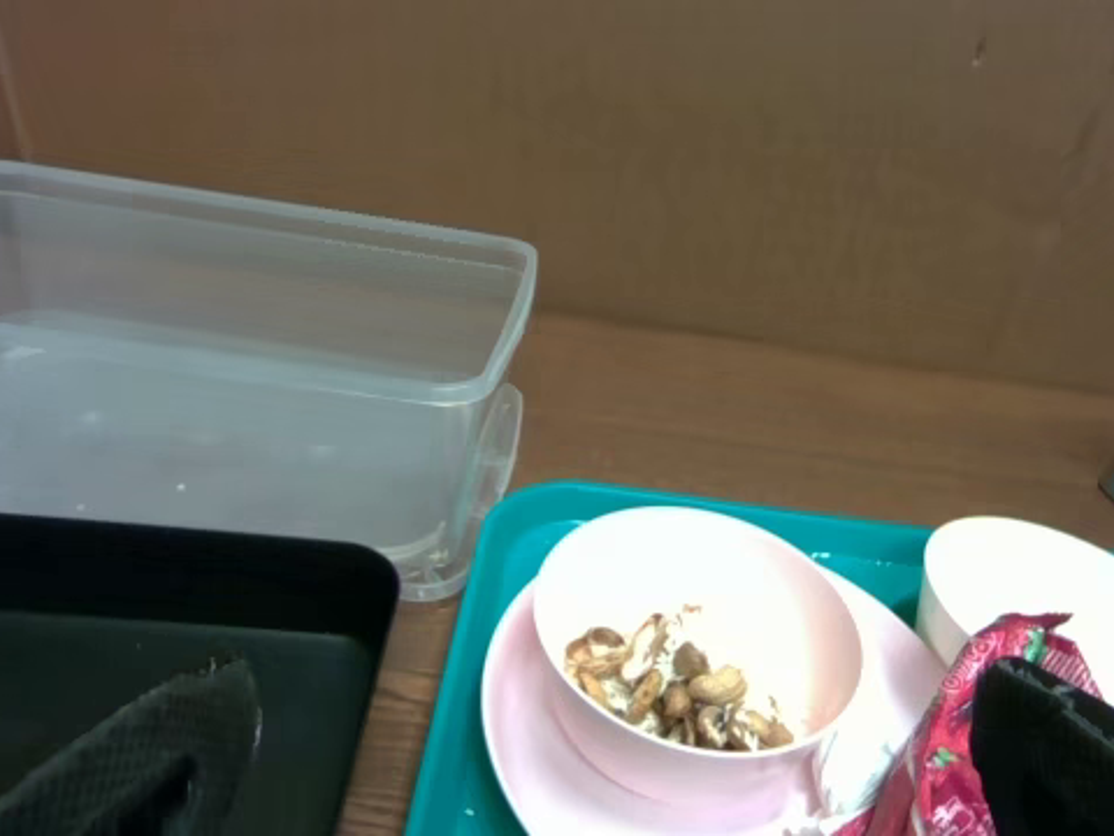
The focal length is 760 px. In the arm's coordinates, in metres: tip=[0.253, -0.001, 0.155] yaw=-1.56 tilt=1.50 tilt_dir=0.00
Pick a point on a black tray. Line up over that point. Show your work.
Black tray: at (40, 614)
Spot straight below the gripper: below the image
Gap right in the image ~ -0.193 m
Gap up in the image ~ 0.141 m
Image right, in the arm's axes = (cos(yaw), sin(yaw)) = (cos(-1.56), sin(-1.56)) = (0.011, -1.000)
Image up, in the arm's axes = (-sin(yaw), cos(yaw)) = (1.000, 0.011)
Move = gap right * image right + gap up * image up = -0.193 * (0.011, -1.000) + 0.141 * (1.000, 0.011) = (0.139, 0.195) m
New position = tip + move = (0.253, -0.001) + (0.139, 0.195) = (0.392, 0.194) m
Distance to move = sqrt(0.139**2 + 0.195**2) = 0.239 m
Already lined up (within 0.02 m)? 0.239 >= 0.02, so no
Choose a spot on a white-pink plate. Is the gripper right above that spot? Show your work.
White-pink plate: at (565, 800)
Spot straight below the gripper: below the image
Gap right in the image ~ 0.009 m
Gap up in the image ~ 0.083 m
Image right, in the arm's axes = (cos(yaw), sin(yaw)) = (cos(-1.56), sin(-1.56)) = (0.011, -1.000)
Image up, in the arm's axes = (-sin(yaw), cos(yaw)) = (1.000, 0.011)
Move = gap right * image right + gap up * image up = 0.009 * (0.011, -1.000) + 0.083 * (1.000, 0.011) = (0.083, -0.008) m
New position = tip + move = (0.253, -0.001) + (0.083, -0.008) = (0.336, -0.009) m
Distance to move = sqrt(0.083**2 + (-0.008)**2) = 0.083 m
Lined up (within 0.02 m)? 0.083 >= 0.02, so no
